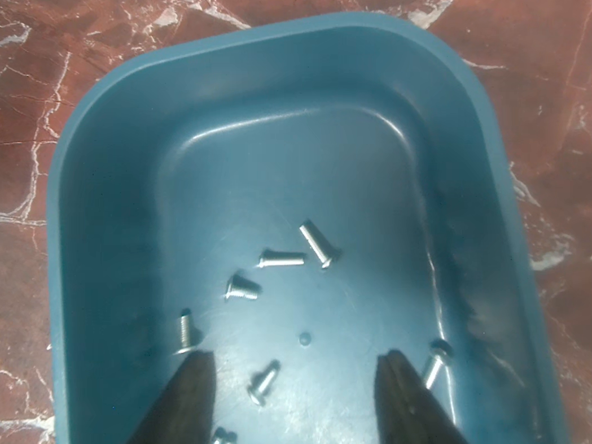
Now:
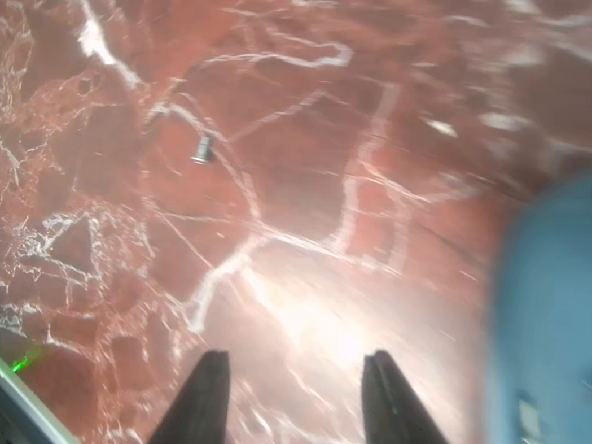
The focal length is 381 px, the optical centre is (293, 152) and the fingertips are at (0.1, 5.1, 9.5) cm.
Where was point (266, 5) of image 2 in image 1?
out of view
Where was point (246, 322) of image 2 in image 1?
out of view
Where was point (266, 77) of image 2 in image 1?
out of view
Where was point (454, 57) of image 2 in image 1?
[118, 24]
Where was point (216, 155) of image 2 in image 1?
out of view
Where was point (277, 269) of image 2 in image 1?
out of view
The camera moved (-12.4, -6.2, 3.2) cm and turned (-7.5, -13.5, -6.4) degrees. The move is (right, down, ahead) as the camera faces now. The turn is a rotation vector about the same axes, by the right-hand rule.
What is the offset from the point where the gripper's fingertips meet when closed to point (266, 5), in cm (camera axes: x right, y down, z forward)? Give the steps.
Same point in image 1: out of view, so can't triangulate
Depth ~ 23.5 cm
Right of the camera ~ -1.7 cm
Down from the camera ~ -8.4 cm
Offset = (right, down, depth) - fingertips = (-1.7, -8.4, 23.5) - (0.1, 5.1, 9.5) = (-1.8, -13.5, 14.0) cm
Between the fingers? no
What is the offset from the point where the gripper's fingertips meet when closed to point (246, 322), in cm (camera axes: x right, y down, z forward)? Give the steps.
Same point in image 1: out of view, so can't triangulate
Depth ~ 23.4 cm
Right of the camera ~ -2.9 cm
Down from the camera ~ 9.7 cm
Offset = (right, down, depth) - fingertips = (-2.9, 9.7, 23.4) - (0.1, 5.1, 9.5) = (-3.0, 4.6, 13.9) cm
Between the fingers? no
